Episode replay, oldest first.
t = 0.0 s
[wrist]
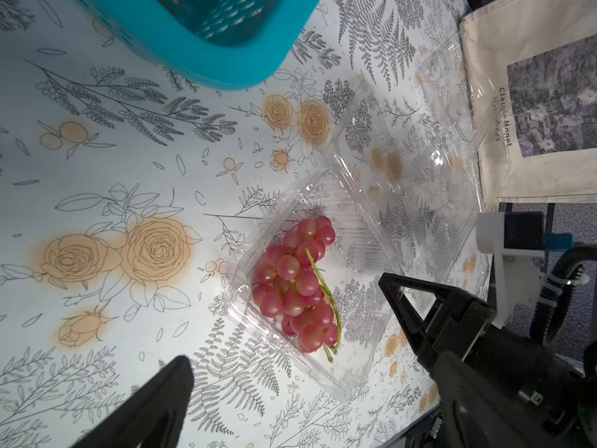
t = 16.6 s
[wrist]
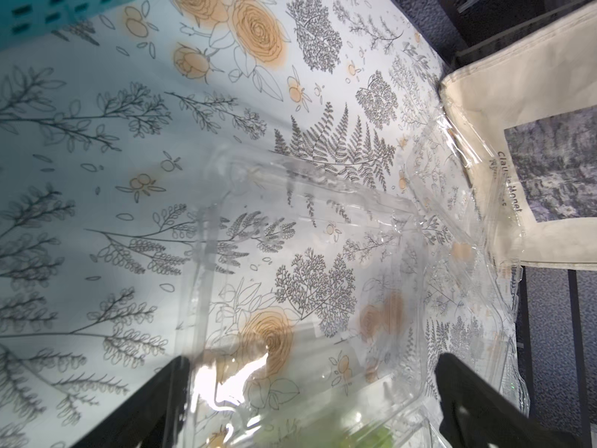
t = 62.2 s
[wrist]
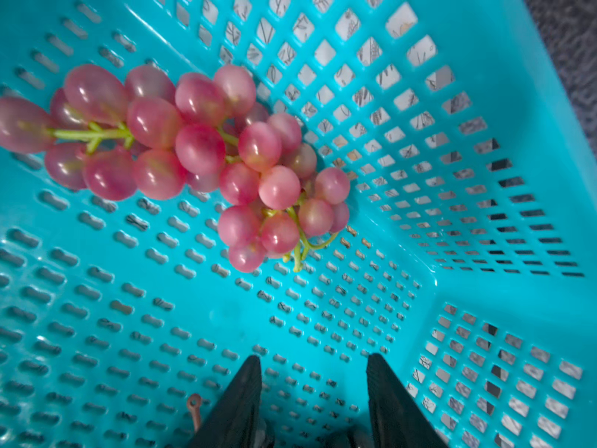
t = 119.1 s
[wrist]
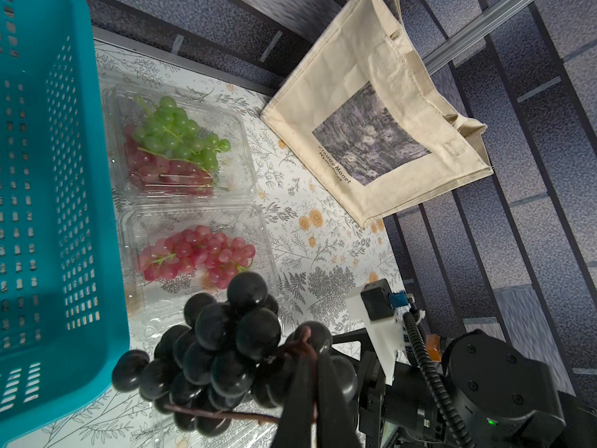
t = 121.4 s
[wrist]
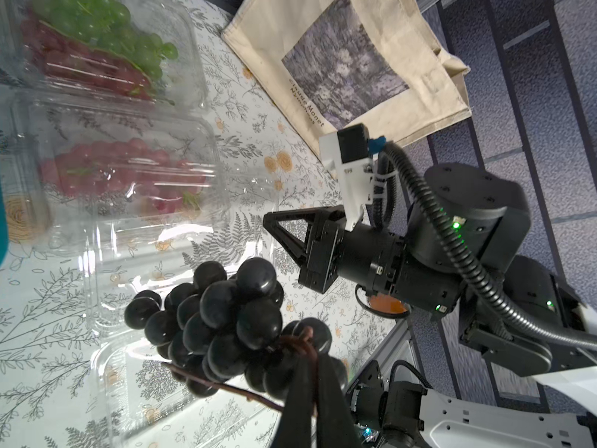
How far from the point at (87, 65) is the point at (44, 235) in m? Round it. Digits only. 0.16
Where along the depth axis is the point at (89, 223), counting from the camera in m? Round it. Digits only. 0.27
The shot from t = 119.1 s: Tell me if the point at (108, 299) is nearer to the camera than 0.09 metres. No.
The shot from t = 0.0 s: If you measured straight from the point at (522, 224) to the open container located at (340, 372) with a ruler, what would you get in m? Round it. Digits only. 0.24
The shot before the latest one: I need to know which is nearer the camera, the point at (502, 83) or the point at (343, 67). point at (343, 67)
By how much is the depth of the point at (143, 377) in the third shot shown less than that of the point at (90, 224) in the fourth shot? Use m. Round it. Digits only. 0.08
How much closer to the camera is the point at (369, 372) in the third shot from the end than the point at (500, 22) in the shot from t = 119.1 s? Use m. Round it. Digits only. 0.46
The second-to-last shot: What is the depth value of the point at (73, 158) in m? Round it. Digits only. 0.25
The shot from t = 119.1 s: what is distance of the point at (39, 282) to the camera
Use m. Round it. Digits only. 0.26
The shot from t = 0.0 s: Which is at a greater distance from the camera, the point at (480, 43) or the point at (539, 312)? point at (480, 43)
